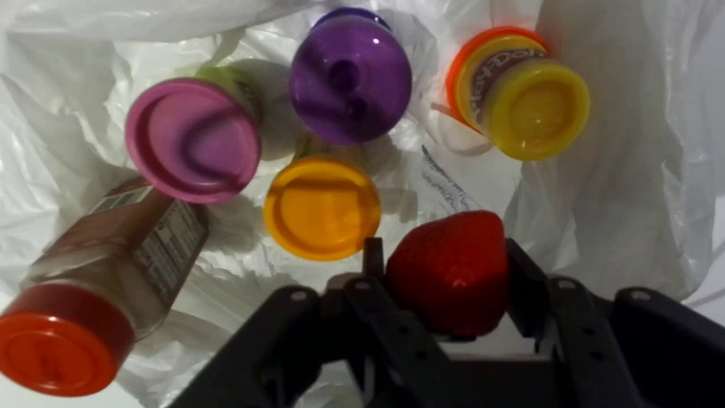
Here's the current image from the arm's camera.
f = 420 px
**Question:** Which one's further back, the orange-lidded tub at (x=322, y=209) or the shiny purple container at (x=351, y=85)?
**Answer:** Looks like the orange-lidded tub.

